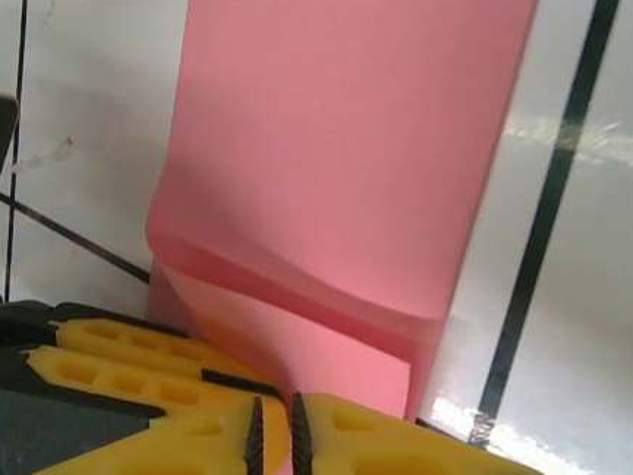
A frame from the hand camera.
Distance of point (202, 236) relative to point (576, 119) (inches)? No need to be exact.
The distance is about 4in.
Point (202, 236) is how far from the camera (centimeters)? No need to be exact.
Around 17cm.
